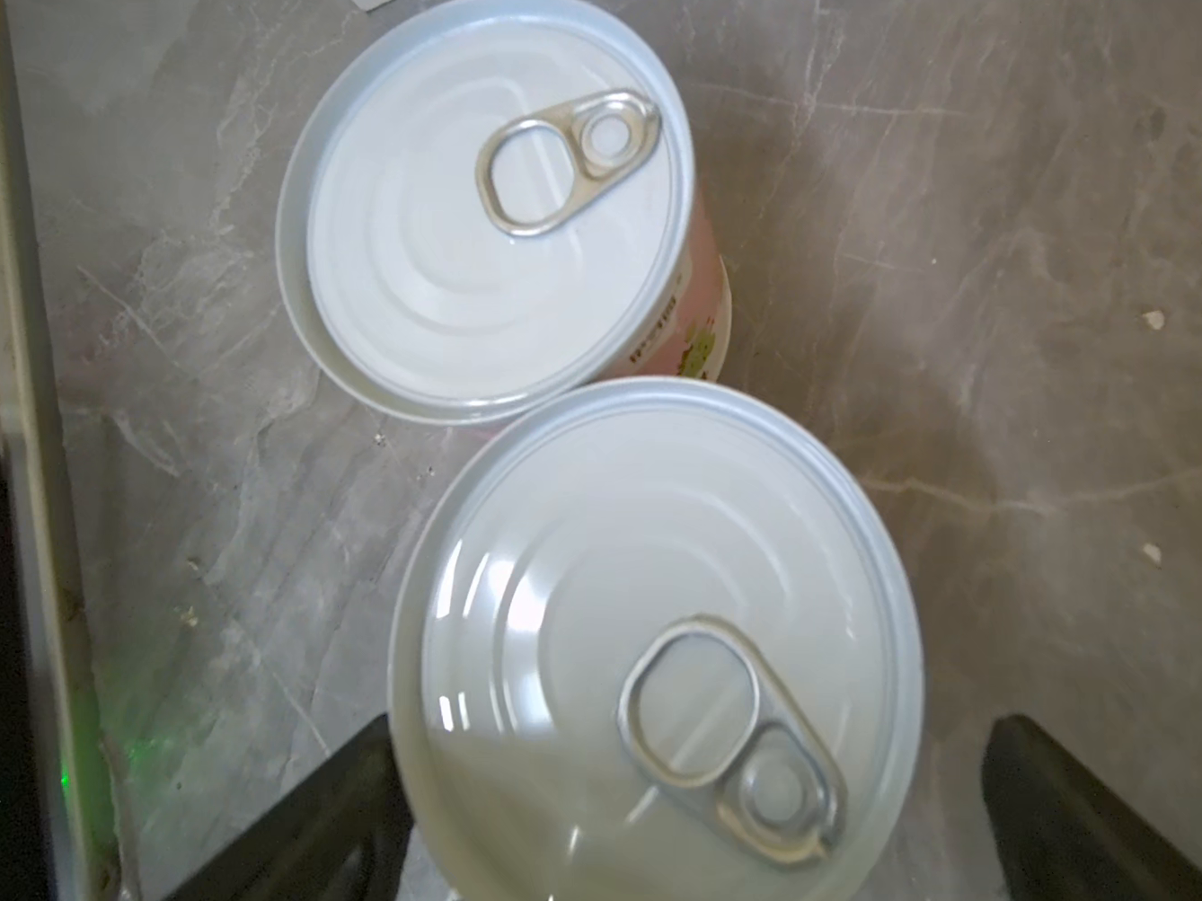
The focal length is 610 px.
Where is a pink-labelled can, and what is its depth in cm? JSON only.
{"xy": [502, 260], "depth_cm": 10.2}
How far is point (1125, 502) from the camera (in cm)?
13.5
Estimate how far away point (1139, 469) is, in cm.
13.6
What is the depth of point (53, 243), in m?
0.20
